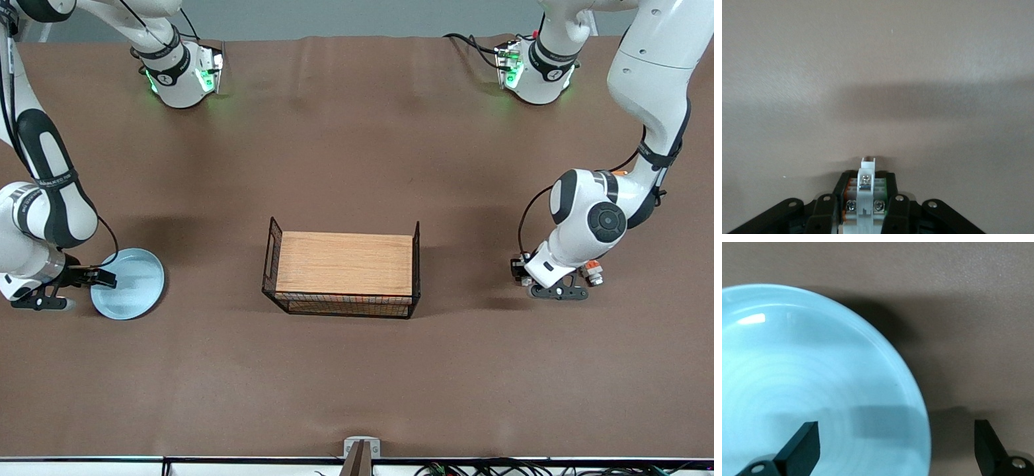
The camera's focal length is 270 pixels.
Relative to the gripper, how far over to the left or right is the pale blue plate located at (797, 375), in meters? left by 0.060 meters
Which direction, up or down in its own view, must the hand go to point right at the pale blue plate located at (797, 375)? up
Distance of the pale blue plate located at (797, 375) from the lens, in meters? approx. 0.159 meters
